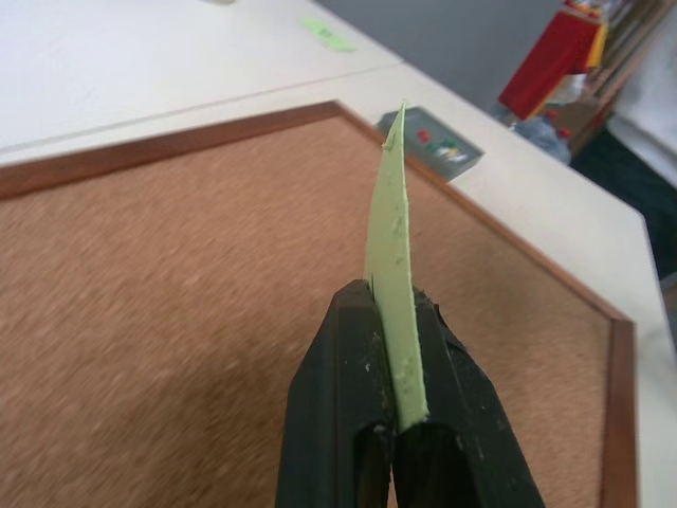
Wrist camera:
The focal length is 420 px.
Camera distance of the spot at 216,182?
=> about 8.8 inches
Please report the distance between the lens and the spot at 652,295.
=> about 15.2 inches
Which is closer to where the photo was taken from, the spot at 324,162 or the spot at 522,420?
=> the spot at 522,420
I need to know: is the spot at 253,135 over 20 inches from the camera?
=> no
Can you tell how far the spot at 424,123 is from the camera?
=> about 17.3 inches
